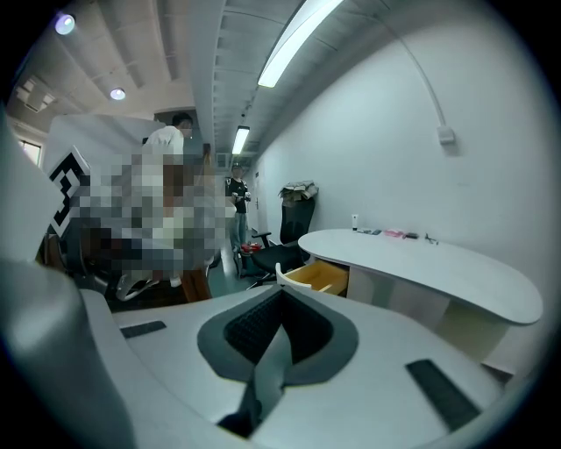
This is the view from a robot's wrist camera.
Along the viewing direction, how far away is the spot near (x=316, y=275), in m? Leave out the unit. 0.76
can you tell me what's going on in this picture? it's a fisheye view of a white room with a long table against the wall, a black office chair, an open drawer, a couple of people in the background and a pixelated patch on the left.
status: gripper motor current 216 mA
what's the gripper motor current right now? the gripper motor current is 216 mA.
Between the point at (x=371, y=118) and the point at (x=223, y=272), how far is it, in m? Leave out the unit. 2.48
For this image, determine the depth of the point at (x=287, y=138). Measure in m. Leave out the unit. 1.82
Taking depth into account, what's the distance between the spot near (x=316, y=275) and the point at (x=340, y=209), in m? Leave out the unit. 0.66
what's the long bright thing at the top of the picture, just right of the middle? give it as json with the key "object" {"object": "ceiling light"}
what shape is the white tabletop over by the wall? a long oval with rounded ends
